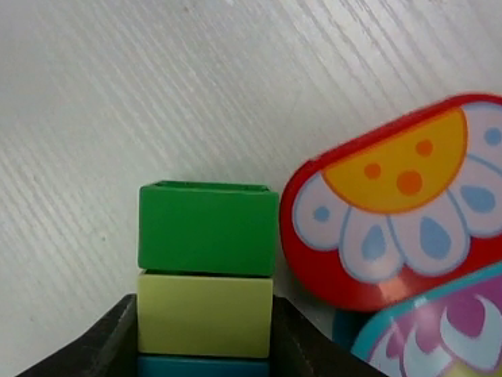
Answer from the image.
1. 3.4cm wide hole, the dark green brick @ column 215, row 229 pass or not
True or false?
true
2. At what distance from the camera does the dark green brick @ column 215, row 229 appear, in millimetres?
Roughly 121mm.
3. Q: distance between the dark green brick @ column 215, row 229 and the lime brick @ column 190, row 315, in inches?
0.8in or so.
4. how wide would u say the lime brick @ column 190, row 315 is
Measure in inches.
0.8in or so.
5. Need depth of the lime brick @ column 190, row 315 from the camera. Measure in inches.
It's 4.9in away.
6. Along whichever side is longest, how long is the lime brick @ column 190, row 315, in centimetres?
Looks like 3.1cm.
